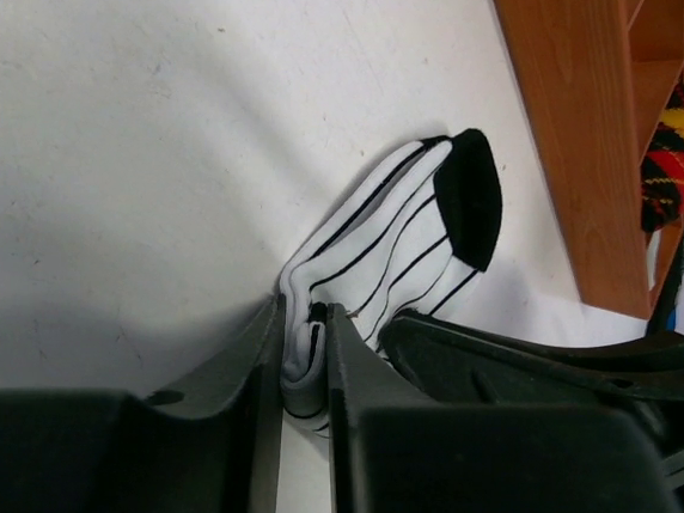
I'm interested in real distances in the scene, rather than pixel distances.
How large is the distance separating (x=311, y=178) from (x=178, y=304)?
5.8cm

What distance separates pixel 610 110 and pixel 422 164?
0.113m

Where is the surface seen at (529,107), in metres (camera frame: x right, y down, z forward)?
(0.098, -0.079, 0.248)

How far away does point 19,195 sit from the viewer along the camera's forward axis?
0.312 ft

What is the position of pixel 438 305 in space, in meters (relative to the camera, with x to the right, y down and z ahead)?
(0.041, 0.021, 0.204)

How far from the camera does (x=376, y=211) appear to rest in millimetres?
168

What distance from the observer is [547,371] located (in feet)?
0.520

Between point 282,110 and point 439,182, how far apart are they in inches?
3.03

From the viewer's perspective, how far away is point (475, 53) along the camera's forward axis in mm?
206

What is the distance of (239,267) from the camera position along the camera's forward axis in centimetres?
14.0

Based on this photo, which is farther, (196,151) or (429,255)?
(429,255)

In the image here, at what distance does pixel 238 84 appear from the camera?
0.126m

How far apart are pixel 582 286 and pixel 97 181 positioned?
36.7cm

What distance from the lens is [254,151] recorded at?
0.441 ft

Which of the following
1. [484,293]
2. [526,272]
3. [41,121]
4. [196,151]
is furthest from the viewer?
[526,272]

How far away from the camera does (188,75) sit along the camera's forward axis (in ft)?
0.380

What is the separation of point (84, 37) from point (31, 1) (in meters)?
0.011

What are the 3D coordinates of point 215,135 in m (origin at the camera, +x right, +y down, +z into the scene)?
(-0.034, -0.033, 0.125)

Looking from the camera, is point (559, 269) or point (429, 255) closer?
point (429, 255)

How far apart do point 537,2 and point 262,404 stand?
201 millimetres

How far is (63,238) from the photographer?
103 millimetres

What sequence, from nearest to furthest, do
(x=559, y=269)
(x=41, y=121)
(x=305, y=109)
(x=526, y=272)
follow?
1. (x=41, y=121)
2. (x=305, y=109)
3. (x=526, y=272)
4. (x=559, y=269)
